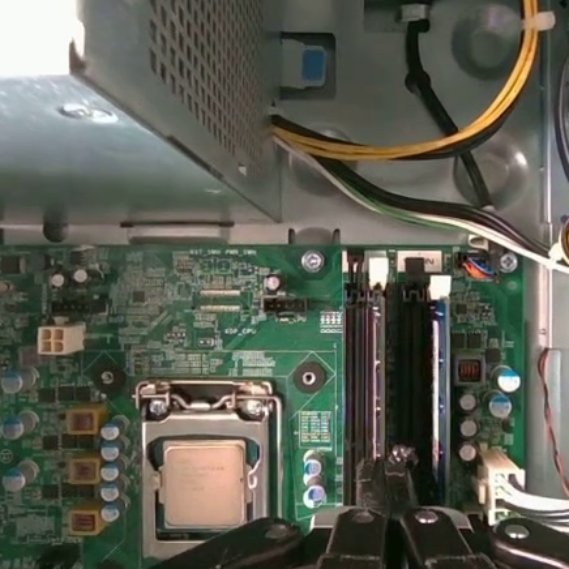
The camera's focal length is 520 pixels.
**Question:** Would you say the square metal processor socket is wider than 3 inches? (Y/N)
**Answer:** N

